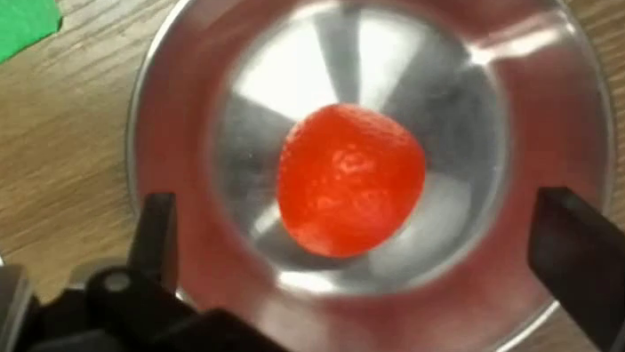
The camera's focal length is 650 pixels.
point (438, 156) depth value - 0.215m
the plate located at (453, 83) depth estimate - 0.211m
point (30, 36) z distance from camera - 0.214m
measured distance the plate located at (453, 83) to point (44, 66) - 0.137m
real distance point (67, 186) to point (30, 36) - 0.053m
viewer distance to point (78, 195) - 0.221m
